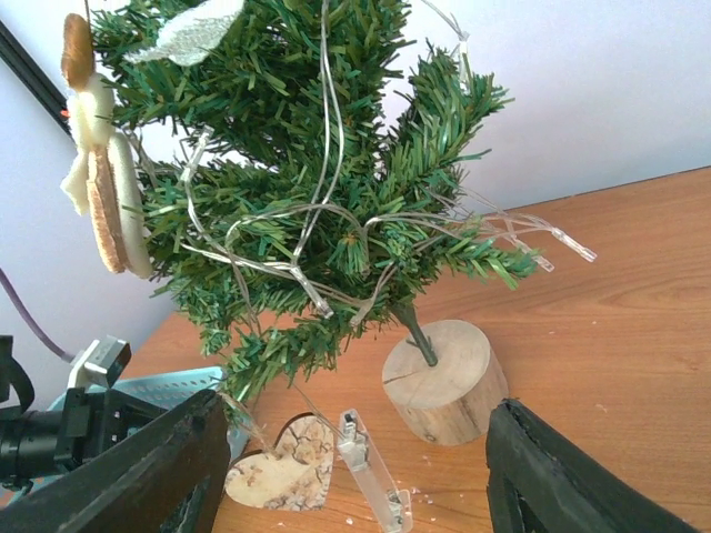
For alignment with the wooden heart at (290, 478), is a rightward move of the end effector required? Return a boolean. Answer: False
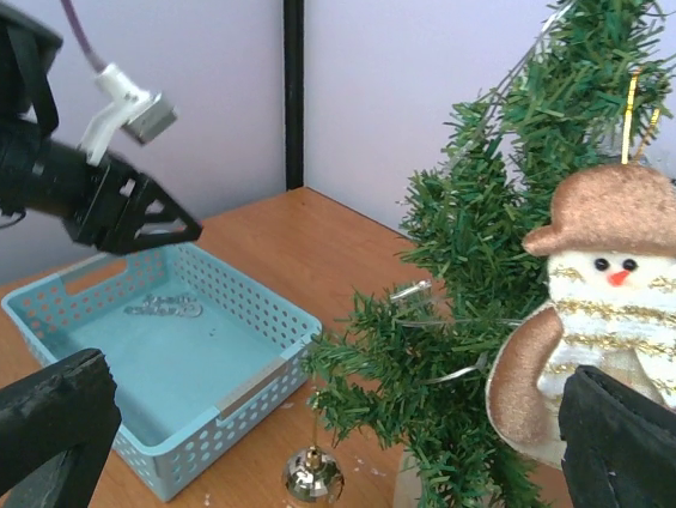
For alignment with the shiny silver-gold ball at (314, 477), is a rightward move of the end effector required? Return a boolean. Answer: False
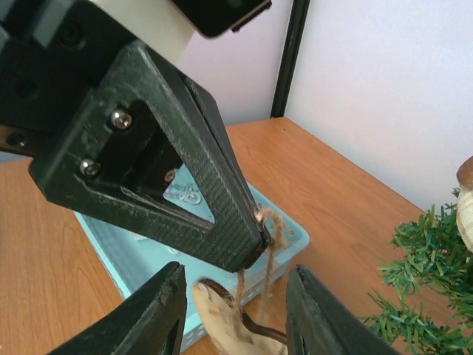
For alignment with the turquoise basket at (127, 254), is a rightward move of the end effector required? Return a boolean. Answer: False
